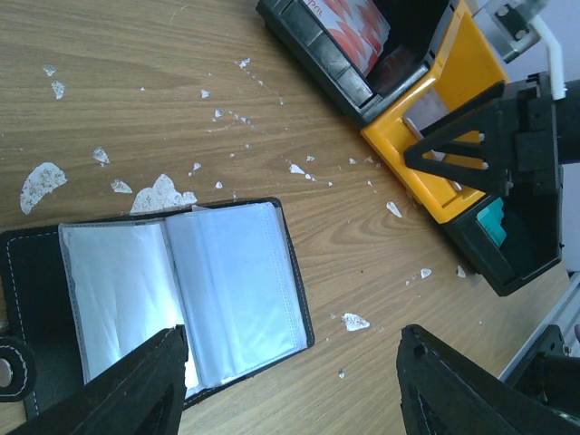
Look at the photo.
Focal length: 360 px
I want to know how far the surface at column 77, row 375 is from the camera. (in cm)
It's about 16 centimeters away.

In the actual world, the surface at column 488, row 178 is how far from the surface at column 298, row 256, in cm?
Straight line: 15 centimeters.

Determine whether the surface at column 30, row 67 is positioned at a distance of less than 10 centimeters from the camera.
no

